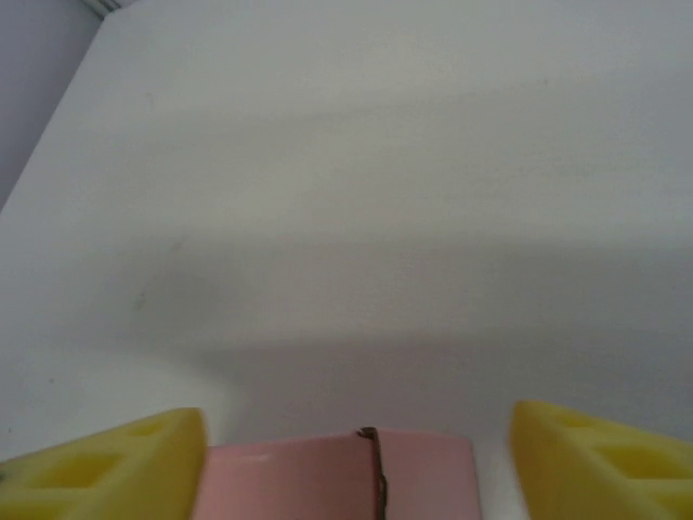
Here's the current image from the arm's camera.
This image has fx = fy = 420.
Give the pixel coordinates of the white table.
<357, 195>
